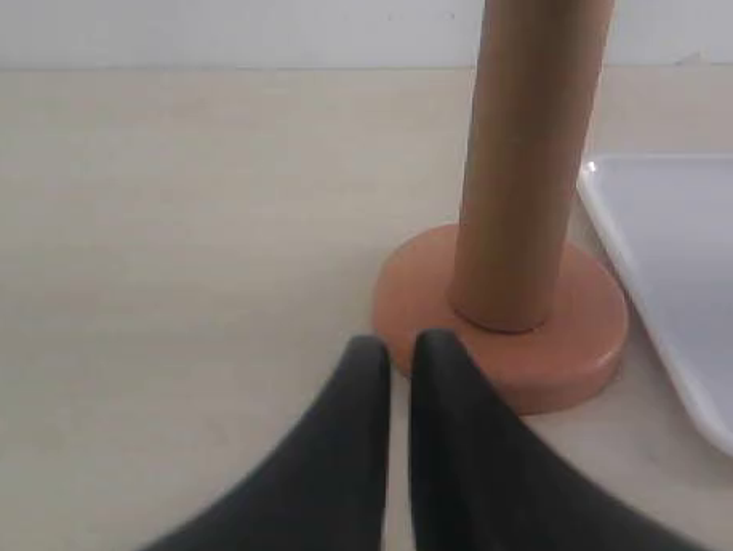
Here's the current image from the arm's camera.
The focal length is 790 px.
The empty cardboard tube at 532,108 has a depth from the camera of 12 inches.
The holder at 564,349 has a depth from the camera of 14 inches.
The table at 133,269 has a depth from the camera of 17 inches.
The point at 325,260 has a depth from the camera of 18 inches.
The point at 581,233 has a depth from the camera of 19 inches.
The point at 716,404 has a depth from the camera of 14 inches.
